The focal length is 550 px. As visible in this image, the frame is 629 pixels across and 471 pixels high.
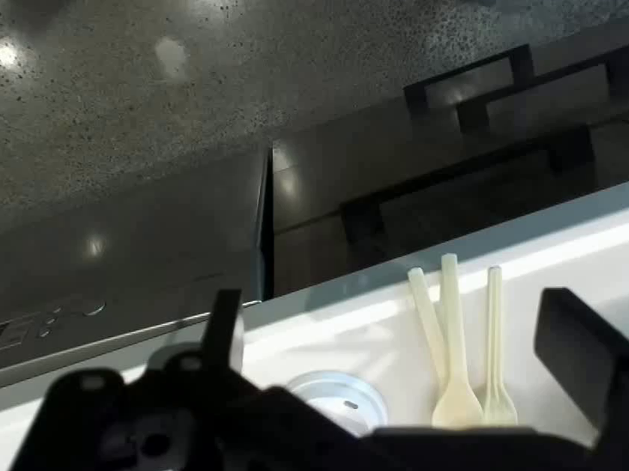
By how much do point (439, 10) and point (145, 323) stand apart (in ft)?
3.24

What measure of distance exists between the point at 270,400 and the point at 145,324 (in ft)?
1.22

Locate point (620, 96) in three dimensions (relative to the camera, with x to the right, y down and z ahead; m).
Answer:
(0.327, -0.149, 0.607)

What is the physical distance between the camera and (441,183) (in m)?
0.48

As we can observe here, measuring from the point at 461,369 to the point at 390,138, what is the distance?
388 mm

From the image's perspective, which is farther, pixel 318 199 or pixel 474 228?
pixel 318 199

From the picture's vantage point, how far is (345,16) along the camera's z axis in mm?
1155

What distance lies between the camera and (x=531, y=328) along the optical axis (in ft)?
1.30

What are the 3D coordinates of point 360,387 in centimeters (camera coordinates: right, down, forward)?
(3.3, 11.0, 39.7)

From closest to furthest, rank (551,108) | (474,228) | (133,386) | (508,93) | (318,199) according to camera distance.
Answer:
(133,386) → (474,228) → (318,199) → (551,108) → (508,93)

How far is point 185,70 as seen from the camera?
1.17m

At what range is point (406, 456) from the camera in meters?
0.09

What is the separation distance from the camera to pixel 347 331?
38.8 centimetres

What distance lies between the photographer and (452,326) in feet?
1.25

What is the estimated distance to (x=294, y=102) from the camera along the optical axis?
1212 mm

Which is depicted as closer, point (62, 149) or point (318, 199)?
point (318, 199)

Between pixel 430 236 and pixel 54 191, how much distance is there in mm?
1038

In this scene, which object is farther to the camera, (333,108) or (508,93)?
(333,108)

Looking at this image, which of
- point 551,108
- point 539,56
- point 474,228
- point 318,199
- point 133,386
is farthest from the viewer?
point 539,56

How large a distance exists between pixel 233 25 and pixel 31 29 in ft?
1.37

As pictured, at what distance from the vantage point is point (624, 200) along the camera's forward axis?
378 millimetres

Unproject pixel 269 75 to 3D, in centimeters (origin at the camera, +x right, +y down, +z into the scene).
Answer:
(-9.8, -34.8, 118.7)

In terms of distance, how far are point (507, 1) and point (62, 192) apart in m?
1.06
